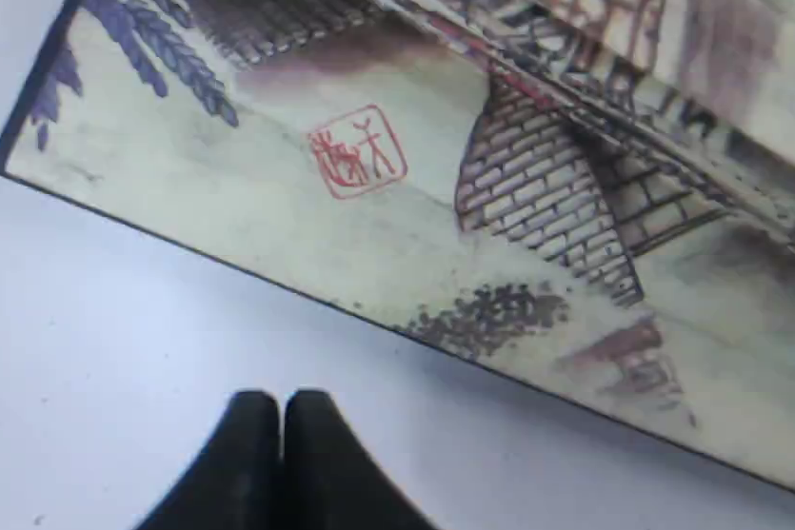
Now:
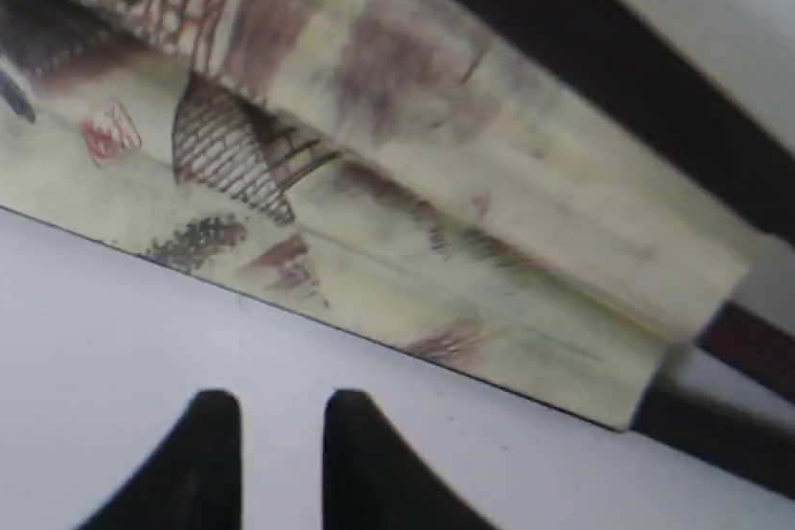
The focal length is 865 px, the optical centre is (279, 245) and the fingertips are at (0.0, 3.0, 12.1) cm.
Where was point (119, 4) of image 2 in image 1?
out of view
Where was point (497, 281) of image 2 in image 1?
out of view
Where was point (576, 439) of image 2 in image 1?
out of view
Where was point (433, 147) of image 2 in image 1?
out of view
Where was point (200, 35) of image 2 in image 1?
[638, 29]
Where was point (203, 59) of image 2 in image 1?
[644, 62]
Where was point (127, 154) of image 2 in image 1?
[382, 184]
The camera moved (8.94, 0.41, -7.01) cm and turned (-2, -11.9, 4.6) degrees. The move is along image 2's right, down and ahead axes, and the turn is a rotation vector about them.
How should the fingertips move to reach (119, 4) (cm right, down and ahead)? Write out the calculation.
In image 1: out of view, so can't triangulate
Depth ≈ 18.4 cm
Right of the camera = (x − centre x) × depth / focal length = (119 − 279) × 18.4 / 865 = -3.4 cm
Down from the camera = (y − centre y) × depth / focal length = (4 − 245) × 18.4 / 865 = -5.1 cm
Offset = (right, down, depth) − fingertips = (-3.4, -5.1, 18.4) − (0.0, 3.0, 12.1) = (-3.4, -8.1, 6.3) cm
Between the fingers? no
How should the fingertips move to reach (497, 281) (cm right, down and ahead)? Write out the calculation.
In image 1: out of view, so can't triangulate
Depth ≈ 17.7 cm
Right of the camera = (x − centre x) × depth / focal length = (497 − 279) × 17.7 / 865 = 4.5 cm
Down from the camera = (y − centre y) × depth / focal length = (281 − 245) × 17.7 / 865 = 0.7 cm
Offset = (right, down, depth) − fingertips = (4.5, 0.7, 17.7) − (0.0, 3.0, 12.1) = (4.5, -2.3, 5.6) cm
Between the fingers? no
